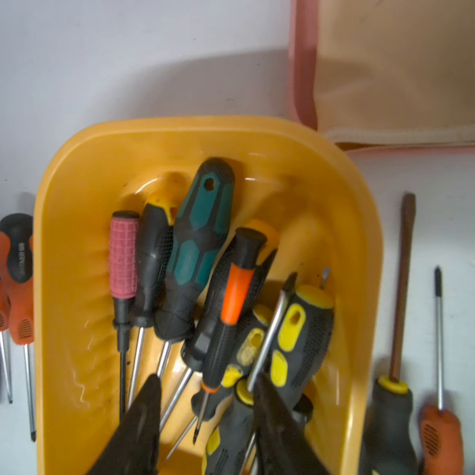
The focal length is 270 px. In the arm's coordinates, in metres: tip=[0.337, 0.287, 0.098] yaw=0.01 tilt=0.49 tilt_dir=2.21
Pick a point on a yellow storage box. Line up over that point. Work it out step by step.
Yellow storage box: pixel (103, 152)
Spot straight below the gripper: (232, 330)
Gap right in the image ≈ -0.068 m
Gap up in the image ≈ 0.088 m
Image right, in the arm's axes = (cos(yaw), sin(yaw)) = (cos(0.01), sin(0.01)) = (1.000, 0.010)
Image up, in the arm's axes = (-sin(yaw), cos(yaw)) = (-0.010, 1.000)
Move = gap right × image right + gap up × image up = -0.068 × (1.000, 0.010) + 0.088 × (-0.010, 1.000) = (-0.069, 0.087) m
Target = tip + move = (0.337, 0.287) + (-0.069, 0.087) = (0.268, 0.374) m
Distance to move = √((-0.069)² + 0.087²) = 0.111 m
Already lined up (within 0.02 m)? 0.111 ≥ 0.02, so no
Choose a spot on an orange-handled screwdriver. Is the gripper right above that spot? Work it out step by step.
Orange-handled screwdriver: pixel (251, 240)
Spot straight below the gripper: (232, 330)
Gap right in the image ≈ 0.010 m
Gap up in the image ≈ 0.046 m
Image right, in the arm's axes = (cos(yaw), sin(yaw)) = (cos(0.01), sin(0.01)) = (1.000, 0.010)
Image up, in the arm's axes = (-sin(yaw), cos(yaw)) = (-0.010, 1.000)
Move = gap right × image right + gap up × image up = 0.010 × (1.000, 0.010) + 0.046 × (-0.010, 1.000) = (0.010, 0.046) m
Target = tip + move = (0.337, 0.287) + (0.010, 0.046) = (0.347, 0.333) m
Distance to move = √(0.010² + 0.046²) = 0.047 m
Lined up (within 0.02 m)? 0.047 ≥ 0.02, so no
